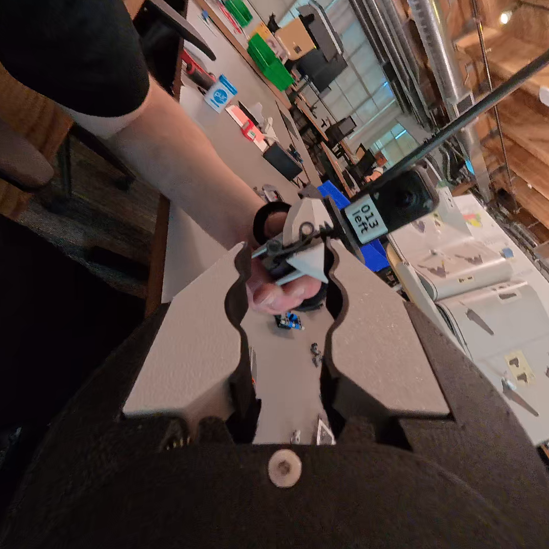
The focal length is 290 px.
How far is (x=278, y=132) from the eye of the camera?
1.245 meters

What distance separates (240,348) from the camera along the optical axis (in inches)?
3.03

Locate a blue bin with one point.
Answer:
(334,191)

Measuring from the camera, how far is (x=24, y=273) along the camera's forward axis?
1.098ft

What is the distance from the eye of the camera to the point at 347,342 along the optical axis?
0.255 feet

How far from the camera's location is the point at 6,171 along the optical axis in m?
0.412

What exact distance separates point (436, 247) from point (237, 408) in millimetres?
627

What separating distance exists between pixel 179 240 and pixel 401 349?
337mm

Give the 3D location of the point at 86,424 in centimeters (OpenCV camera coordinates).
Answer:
(-3.9, 3.1, 6.2)

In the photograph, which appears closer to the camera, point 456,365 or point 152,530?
point 152,530

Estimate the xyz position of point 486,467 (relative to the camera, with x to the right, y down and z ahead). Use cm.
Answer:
(4.0, 3.6, 5.2)

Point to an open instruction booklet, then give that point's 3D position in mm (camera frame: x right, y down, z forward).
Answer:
(482, 317), at (369, 75, 488)

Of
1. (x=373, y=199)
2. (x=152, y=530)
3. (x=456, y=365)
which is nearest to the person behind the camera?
(x=152, y=530)

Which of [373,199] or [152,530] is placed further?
[373,199]

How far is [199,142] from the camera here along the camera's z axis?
35.3cm

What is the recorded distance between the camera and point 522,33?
3.733m

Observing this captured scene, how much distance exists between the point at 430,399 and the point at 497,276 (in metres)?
0.622

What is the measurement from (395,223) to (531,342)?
1.453 feet

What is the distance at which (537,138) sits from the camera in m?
4.346
